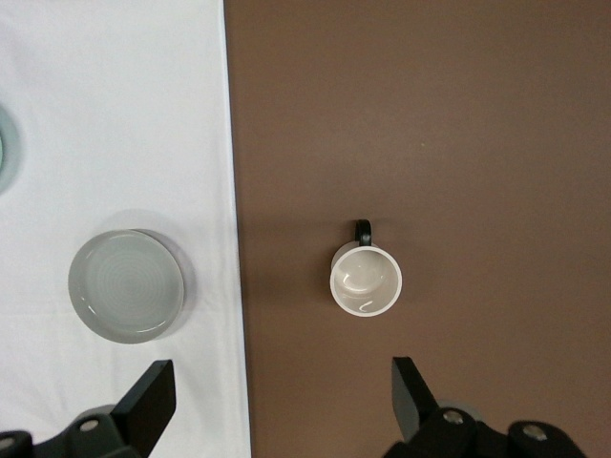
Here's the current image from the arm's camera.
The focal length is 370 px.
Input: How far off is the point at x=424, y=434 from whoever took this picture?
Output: 0.097 m.
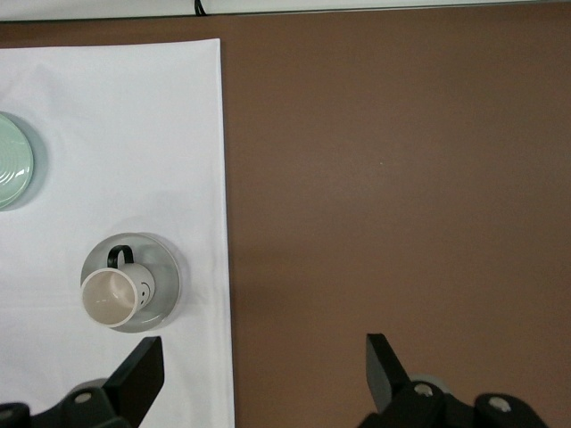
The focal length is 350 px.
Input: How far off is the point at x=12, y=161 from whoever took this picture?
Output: 0.631 m.
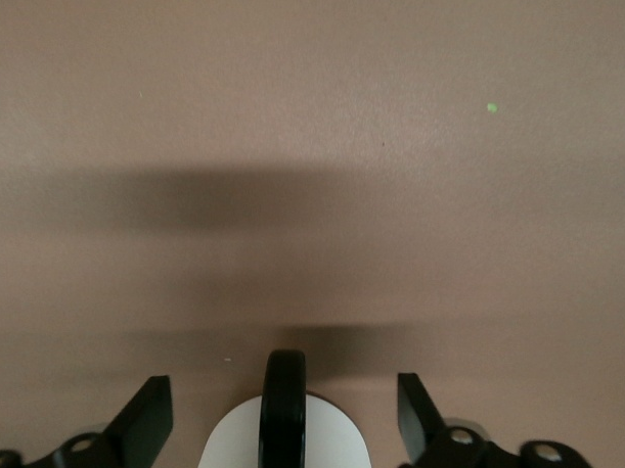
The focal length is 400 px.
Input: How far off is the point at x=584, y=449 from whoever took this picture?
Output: 0.215 m.
